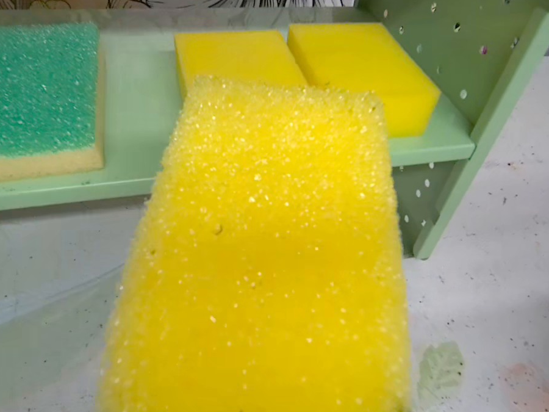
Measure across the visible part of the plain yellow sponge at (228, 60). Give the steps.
Physical size ≈ 6.9 cm
Edges: (178, 64), (291, 56)
Size in the image = √((291 - 178)² + (64 - 56)²) = 113 px
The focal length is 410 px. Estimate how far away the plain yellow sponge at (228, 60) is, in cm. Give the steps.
Distance from the camera = focal length × physical size / size in the image = 410 × 6.9 / 113 = 25.0 cm
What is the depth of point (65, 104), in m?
0.21
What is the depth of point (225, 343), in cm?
8.9
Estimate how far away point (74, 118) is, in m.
0.21
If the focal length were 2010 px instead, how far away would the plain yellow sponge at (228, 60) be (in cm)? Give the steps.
Distance from the camera = focal length × physical size / size in the image = 2010 × 6.9 / 113 = 122.7 cm
